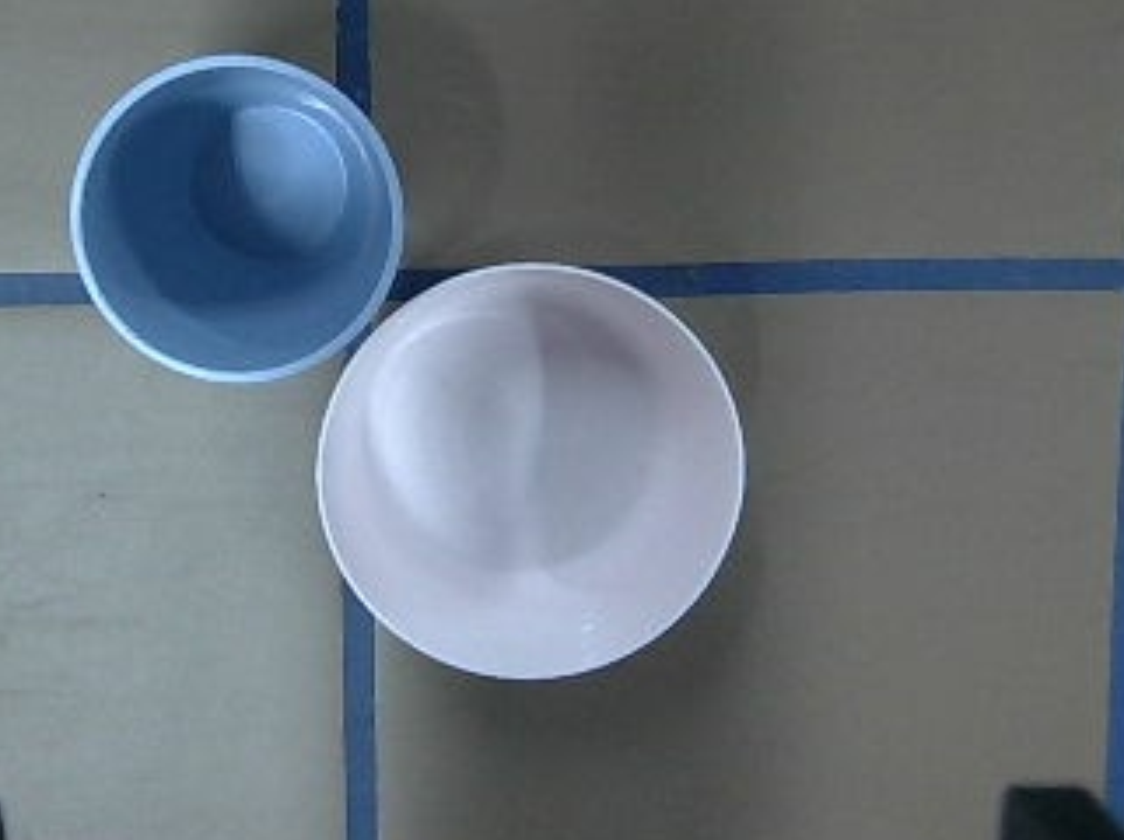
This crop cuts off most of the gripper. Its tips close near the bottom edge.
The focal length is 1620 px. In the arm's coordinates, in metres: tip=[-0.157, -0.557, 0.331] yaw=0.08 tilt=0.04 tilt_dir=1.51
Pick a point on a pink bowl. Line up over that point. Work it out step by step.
Pink bowl: pixel (530, 470)
Where the gripper would land: (411, 354)
Error right in the image ≈ 0.035 m
Error up in the image ≈ -0.037 m
Image right, in the arm's axes = (cos(yaw), sin(yaw)) = (cos(0.08), sin(0.08)) = (0.997, 0.080)
Image up, in the arm's axes = (-sin(yaw), cos(yaw)) = (-0.080, 0.997)
Move = error right × image right + error up × image up = 0.035 × (0.997, 0.080) + (-0.037) × (-0.080, 0.997) = (0.038, -0.034) m
Goal = tip + move = (-0.157, -0.557) + (0.038, -0.034) = (-0.119, -0.591) m
Length of the move = √(0.038² + (-0.034)²) = 0.051 m
Already lined up (within 0.02 m)? 0.051 ≥ 0.02, so no
